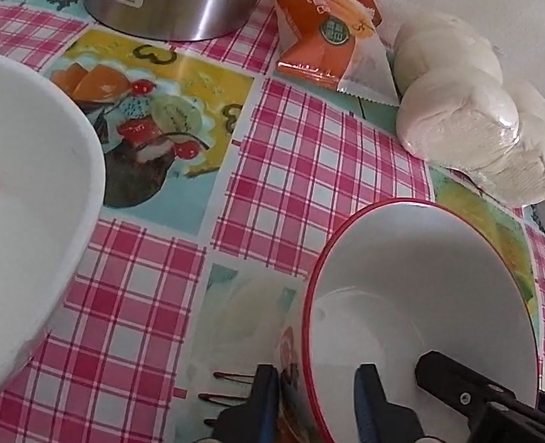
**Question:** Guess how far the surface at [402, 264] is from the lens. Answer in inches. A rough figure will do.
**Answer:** The depth is 6 in.

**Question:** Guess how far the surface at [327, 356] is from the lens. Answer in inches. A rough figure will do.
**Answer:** The depth is 6 in.

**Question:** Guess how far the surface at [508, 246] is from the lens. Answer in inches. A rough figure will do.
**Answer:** The depth is 10 in.

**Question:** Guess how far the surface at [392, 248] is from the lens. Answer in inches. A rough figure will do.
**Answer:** The depth is 6 in.

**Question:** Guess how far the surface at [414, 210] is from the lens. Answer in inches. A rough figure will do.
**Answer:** The depth is 5 in.

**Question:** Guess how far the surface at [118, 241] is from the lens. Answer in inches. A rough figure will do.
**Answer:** The depth is 6 in.

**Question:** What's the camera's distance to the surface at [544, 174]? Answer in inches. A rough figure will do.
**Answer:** Around 9 in.

